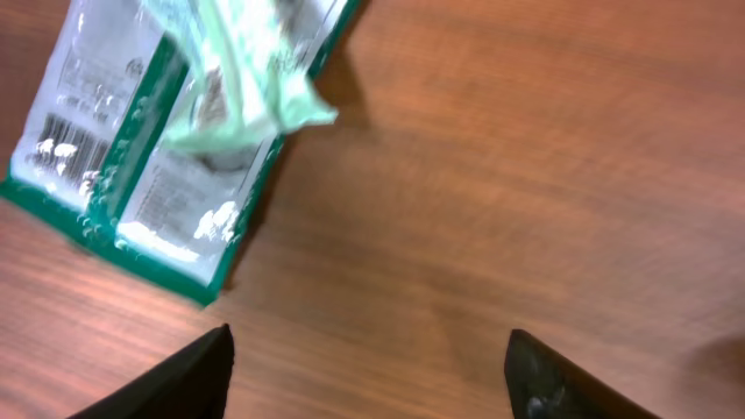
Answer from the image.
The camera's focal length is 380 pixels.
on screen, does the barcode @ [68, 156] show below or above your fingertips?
above

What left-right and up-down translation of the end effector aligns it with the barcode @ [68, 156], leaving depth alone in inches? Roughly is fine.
left by 7, then up by 0

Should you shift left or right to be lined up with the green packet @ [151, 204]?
left

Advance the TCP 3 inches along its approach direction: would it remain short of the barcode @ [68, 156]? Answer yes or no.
yes

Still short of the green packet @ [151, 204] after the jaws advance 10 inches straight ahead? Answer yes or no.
no

